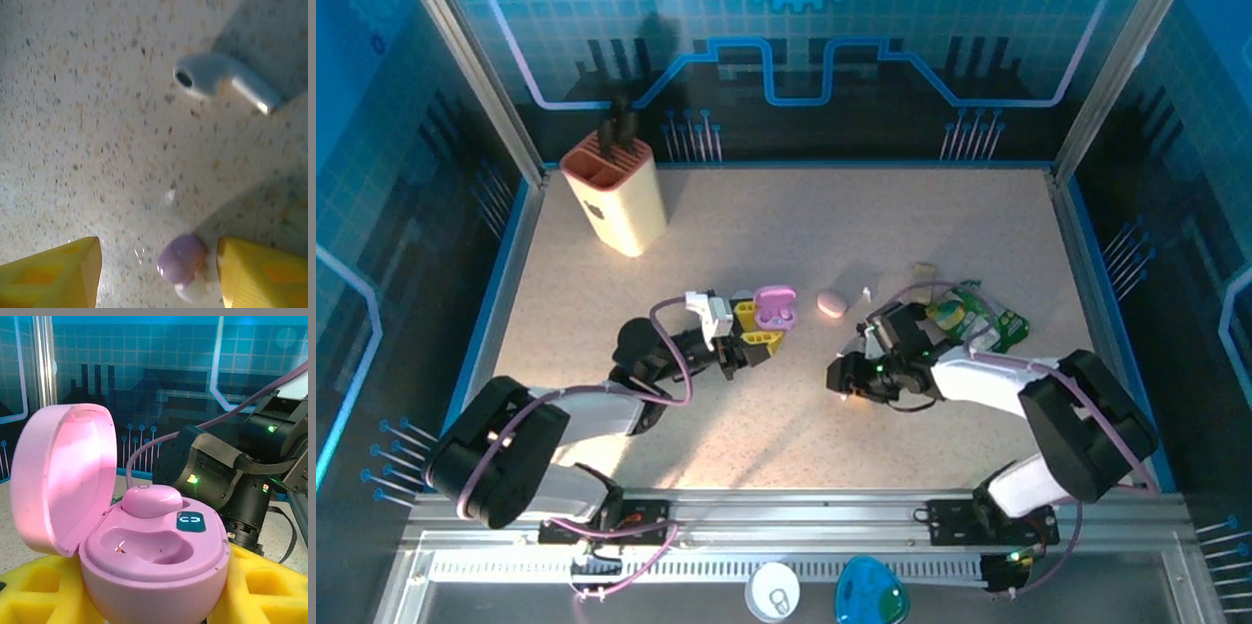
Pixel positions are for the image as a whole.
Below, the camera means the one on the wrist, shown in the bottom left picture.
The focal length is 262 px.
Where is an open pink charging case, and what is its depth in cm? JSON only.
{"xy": [152, 554], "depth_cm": 7.0}
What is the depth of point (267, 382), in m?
0.64
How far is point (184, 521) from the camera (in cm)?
7.7
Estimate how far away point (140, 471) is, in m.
0.81
